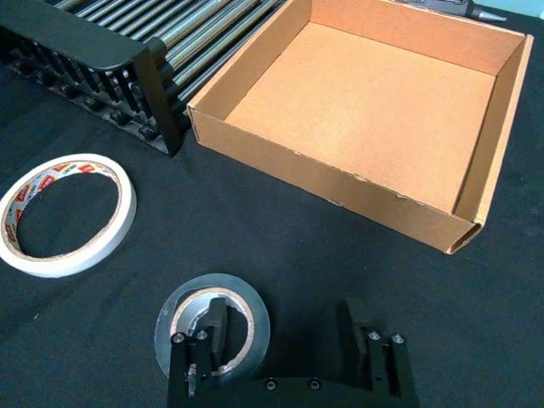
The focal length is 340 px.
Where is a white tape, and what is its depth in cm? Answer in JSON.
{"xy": [80, 259], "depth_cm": 20.6}
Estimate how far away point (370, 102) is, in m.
0.287
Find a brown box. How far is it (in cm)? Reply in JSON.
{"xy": [372, 104], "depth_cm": 28.5}
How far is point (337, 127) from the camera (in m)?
0.272
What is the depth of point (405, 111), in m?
0.280
